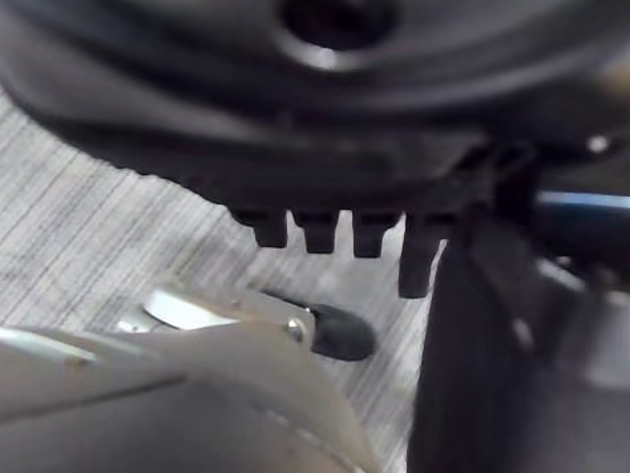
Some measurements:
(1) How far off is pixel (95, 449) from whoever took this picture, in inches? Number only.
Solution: 2.5
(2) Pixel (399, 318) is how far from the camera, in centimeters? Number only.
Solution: 59.1
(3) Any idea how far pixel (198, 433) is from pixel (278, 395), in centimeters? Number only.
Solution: 5.0
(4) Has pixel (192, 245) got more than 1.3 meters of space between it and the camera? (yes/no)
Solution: No.
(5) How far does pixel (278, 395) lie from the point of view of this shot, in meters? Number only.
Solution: 0.125
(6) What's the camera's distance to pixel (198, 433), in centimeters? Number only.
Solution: 7.9
